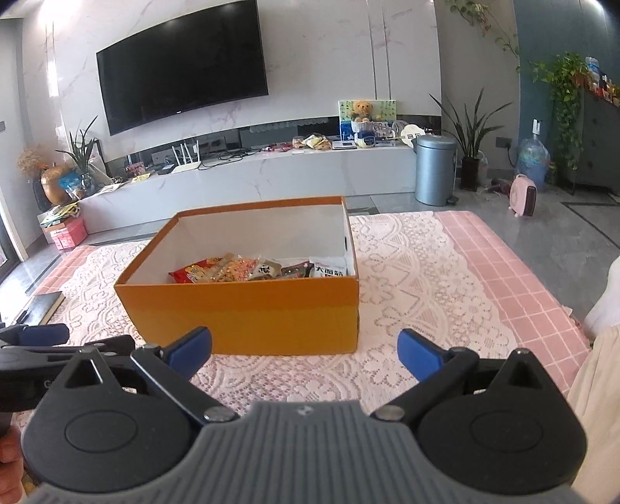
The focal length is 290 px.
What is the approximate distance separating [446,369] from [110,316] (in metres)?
0.532

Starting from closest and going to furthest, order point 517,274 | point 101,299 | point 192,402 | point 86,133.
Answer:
1. point 192,402
2. point 517,274
3. point 101,299
4. point 86,133

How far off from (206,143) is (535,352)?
2.063 m

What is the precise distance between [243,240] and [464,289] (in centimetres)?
37.5

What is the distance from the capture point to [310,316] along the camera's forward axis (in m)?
0.301

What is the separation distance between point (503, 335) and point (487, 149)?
2167mm

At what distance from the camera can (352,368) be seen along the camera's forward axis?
0.318 meters

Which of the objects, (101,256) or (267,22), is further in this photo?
(267,22)

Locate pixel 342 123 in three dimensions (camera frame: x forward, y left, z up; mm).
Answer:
(1761, -235, 912)

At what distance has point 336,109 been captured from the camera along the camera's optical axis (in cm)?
172.8

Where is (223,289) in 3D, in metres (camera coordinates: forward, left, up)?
(0.287, 0.085, -0.028)

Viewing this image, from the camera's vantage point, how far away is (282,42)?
4.738 feet

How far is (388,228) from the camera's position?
0.582 m

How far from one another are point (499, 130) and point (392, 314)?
226.0 cm

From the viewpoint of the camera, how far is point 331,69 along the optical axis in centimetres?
156.7

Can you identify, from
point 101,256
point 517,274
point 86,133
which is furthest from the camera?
point 86,133

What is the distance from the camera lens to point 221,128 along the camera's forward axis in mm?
1776

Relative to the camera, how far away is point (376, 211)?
1.603 metres

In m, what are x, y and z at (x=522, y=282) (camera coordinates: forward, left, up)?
(0.394, -0.367, -0.035)

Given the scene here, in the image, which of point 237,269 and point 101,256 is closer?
point 237,269

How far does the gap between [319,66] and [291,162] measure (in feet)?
2.257

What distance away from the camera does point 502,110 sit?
65.00 inches
